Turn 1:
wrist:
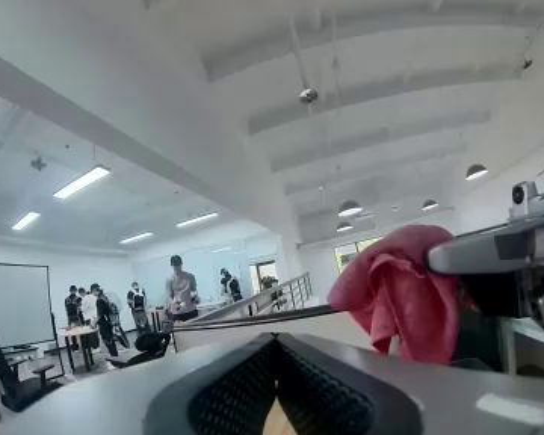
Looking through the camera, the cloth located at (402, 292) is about 0.2m away.
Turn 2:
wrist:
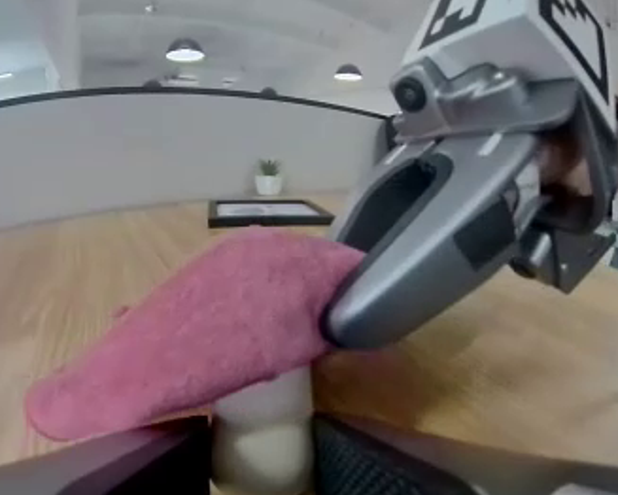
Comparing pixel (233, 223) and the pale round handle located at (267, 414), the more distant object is pixel (233, 223).
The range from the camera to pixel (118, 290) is 0.2m.
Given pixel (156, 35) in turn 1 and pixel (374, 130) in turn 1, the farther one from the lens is pixel (374, 130) in turn 1.
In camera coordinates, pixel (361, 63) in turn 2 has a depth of 5.9m.
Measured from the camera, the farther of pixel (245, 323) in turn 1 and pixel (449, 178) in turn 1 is pixel (449, 178) in turn 1.
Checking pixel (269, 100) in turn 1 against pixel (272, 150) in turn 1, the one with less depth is pixel (269, 100) in turn 1.
